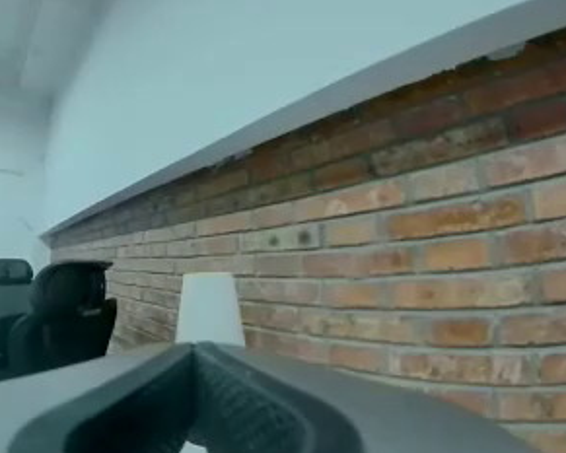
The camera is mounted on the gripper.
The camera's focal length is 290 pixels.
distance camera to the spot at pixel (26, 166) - 253 centimeters
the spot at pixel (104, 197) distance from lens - 112 centimeters
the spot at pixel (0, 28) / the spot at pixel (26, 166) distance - 164 centimeters
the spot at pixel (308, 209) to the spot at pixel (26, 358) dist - 85 centimeters
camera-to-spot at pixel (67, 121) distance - 195 centimeters
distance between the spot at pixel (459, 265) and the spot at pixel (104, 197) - 126 centimeters
